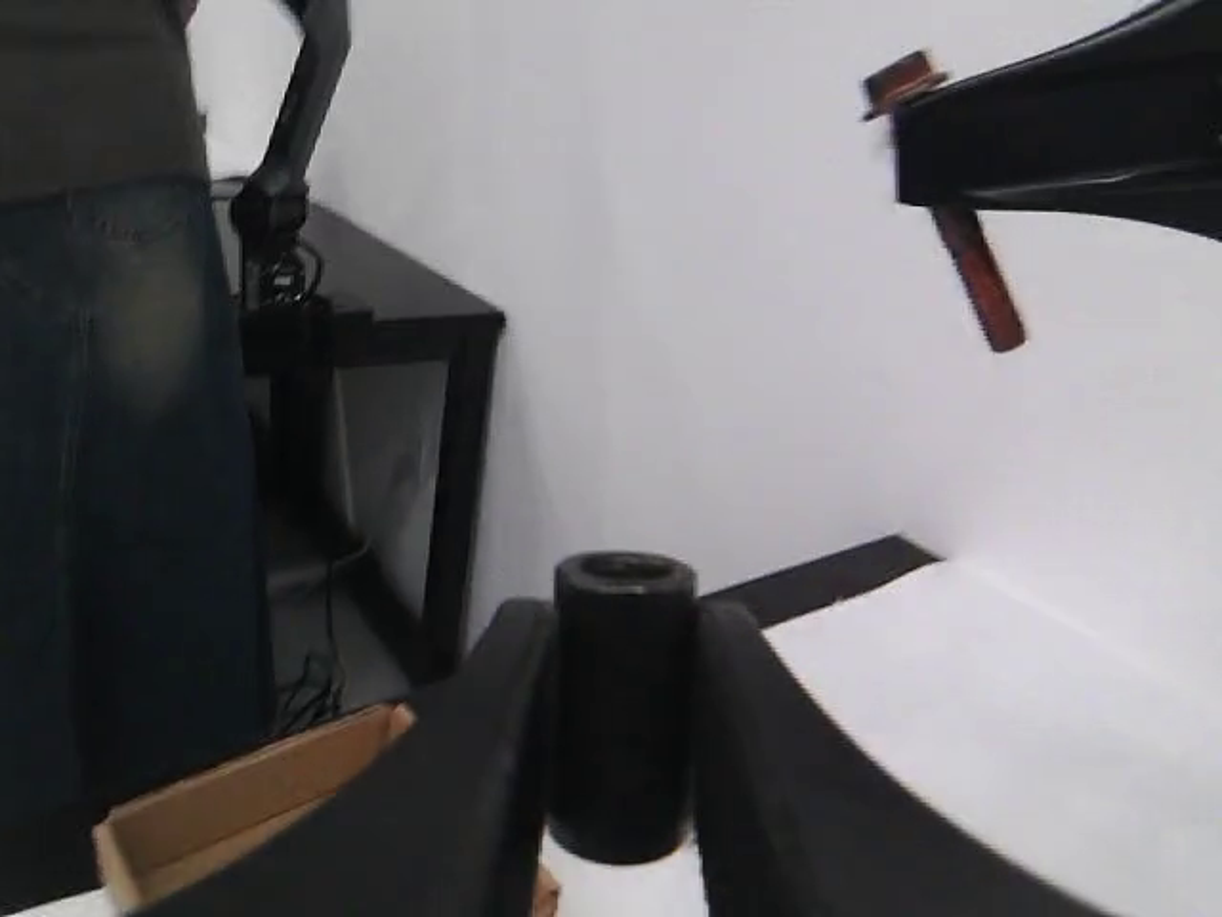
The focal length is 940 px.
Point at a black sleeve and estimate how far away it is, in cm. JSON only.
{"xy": [623, 736], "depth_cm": 10.8}
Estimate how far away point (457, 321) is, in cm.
141.7
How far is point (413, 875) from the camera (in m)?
0.06
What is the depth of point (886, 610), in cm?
76.8
